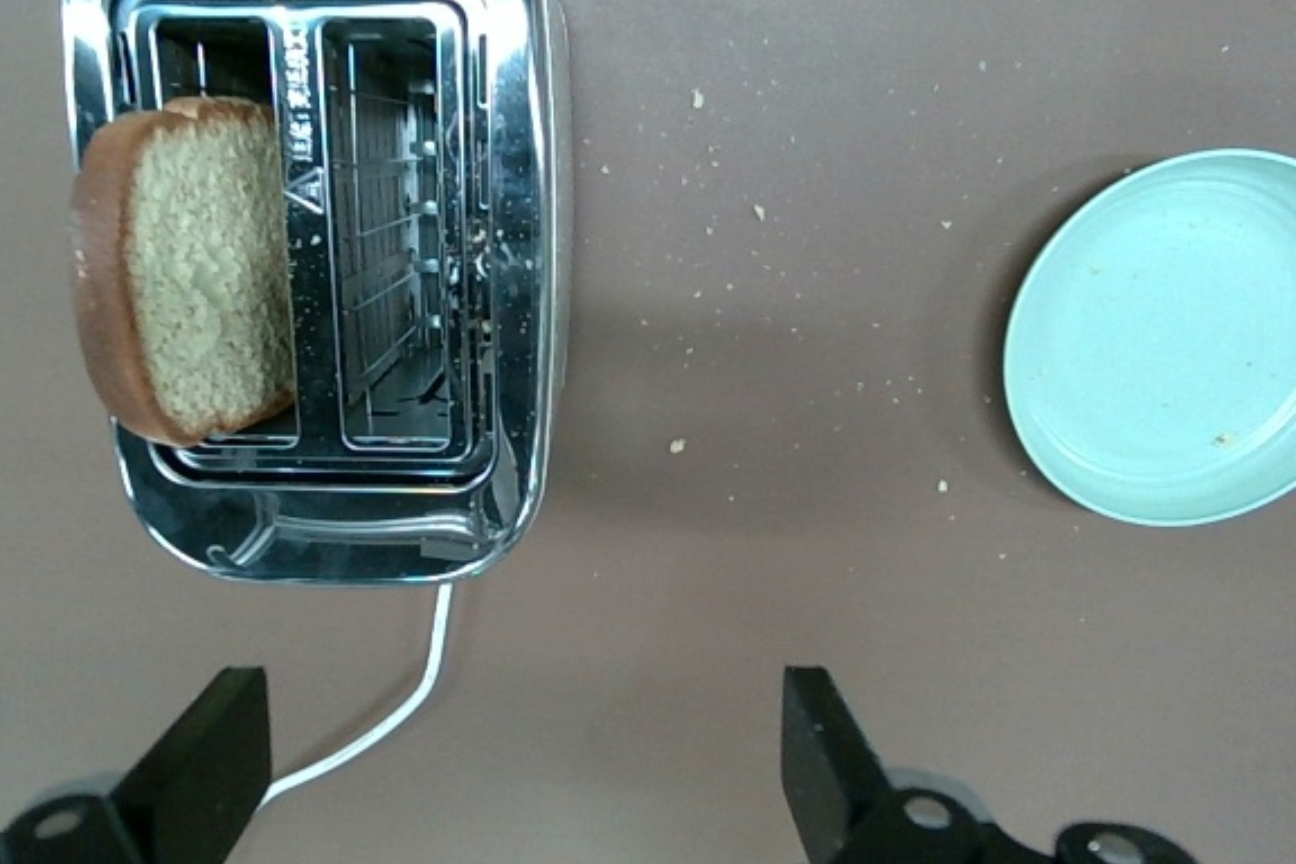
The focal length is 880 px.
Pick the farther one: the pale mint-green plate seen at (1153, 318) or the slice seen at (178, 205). Checking the pale mint-green plate seen at (1153, 318) against the slice seen at (178, 205), the farther from the camera turns out to be the pale mint-green plate.
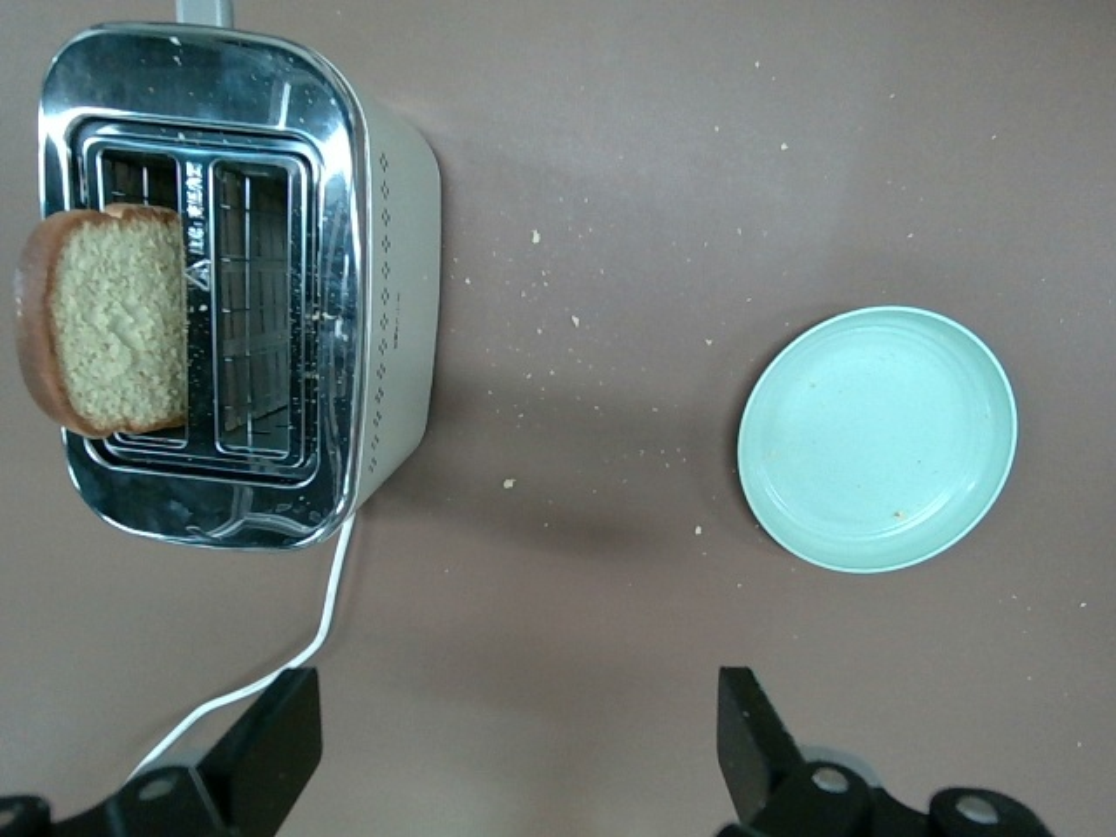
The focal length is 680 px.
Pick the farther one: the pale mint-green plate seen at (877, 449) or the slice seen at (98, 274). Checking the pale mint-green plate seen at (877, 449) against the slice seen at (98, 274), the farther from the camera turns out to be the pale mint-green plate.
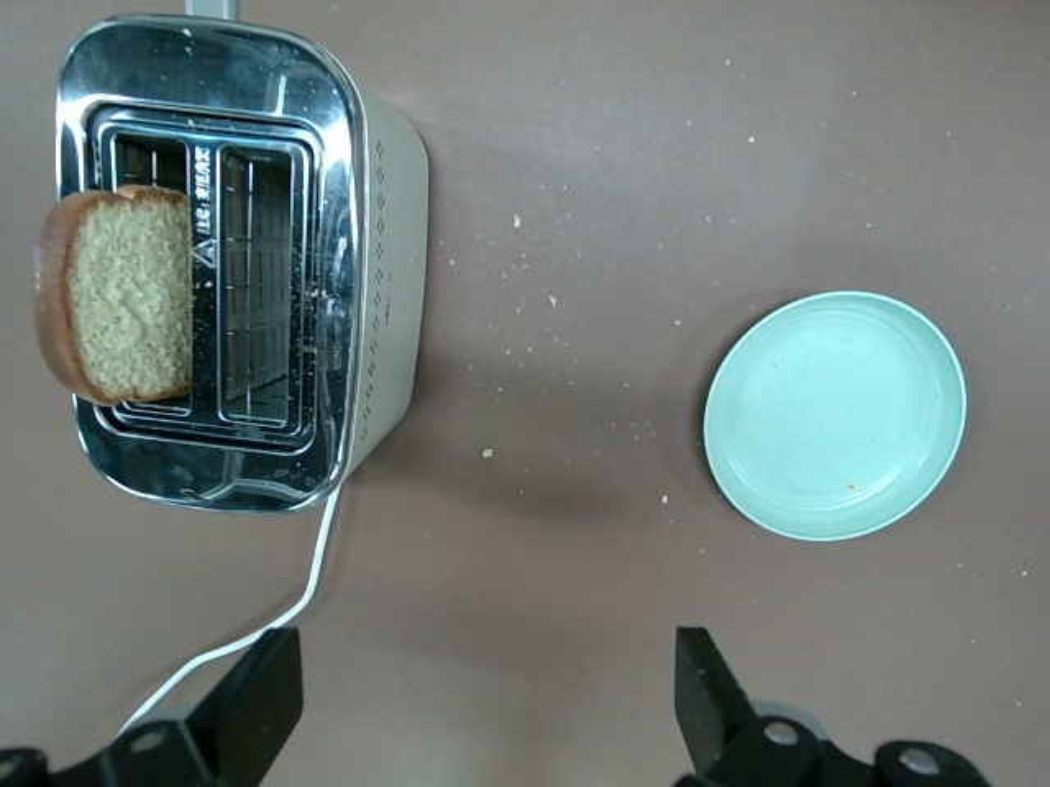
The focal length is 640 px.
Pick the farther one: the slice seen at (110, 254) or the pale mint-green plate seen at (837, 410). Checking the slice seen at (110, 254) against the pale mint-green plate seen at (837, 410), the farther from the camera turns out to be the pale mint-green plate.
